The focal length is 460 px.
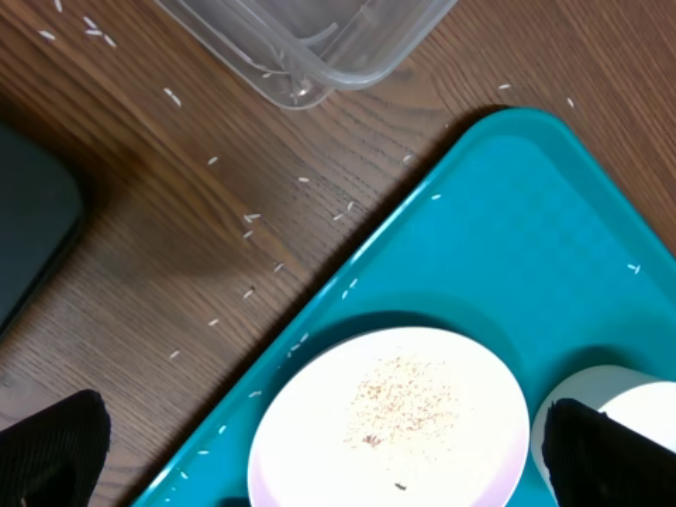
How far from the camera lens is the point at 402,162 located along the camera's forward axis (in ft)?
0.886

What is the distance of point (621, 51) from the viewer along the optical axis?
28.5 centimetres

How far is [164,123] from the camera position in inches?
9.36

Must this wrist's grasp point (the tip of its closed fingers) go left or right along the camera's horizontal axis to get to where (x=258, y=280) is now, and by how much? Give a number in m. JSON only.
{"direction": "left", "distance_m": 0.044}

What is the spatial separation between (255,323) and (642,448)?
0.224 meters

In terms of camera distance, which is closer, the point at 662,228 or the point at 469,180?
the point at 469,180

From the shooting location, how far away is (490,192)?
0.284m

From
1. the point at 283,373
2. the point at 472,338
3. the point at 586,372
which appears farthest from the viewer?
the point at 586,372

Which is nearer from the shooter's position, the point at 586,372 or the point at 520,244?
the point at 520,244

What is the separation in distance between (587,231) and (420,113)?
14.1 centimetres

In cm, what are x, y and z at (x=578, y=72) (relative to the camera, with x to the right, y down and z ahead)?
(14.7, -11.1, 28.2)

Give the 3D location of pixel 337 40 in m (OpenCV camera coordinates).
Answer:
(0.000, -0.114, 0.244)

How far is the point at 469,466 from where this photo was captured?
12.45 inches

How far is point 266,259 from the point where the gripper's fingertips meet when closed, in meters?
0.178

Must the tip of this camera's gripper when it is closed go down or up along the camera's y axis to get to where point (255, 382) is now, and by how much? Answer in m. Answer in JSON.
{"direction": "down", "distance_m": 0.044}

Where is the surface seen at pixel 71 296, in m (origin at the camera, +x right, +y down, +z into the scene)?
(-0.147, 0.024, 0.248)

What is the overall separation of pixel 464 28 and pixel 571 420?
237mm

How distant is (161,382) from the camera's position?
0.270 m

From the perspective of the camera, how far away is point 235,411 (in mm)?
280

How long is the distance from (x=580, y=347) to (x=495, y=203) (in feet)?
0.424

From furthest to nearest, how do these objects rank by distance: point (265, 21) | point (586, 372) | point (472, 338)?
point (586, 372) > point (472, 338) > point (265, 21)

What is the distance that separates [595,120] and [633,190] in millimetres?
58

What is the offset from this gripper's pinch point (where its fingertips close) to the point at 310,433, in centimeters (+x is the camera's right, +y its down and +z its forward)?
(-1.4, 7.7, 18.8)

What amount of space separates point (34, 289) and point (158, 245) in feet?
0.222

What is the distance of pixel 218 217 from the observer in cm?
25.5

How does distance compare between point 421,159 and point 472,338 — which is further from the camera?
point 472,338

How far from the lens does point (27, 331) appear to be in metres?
0.247
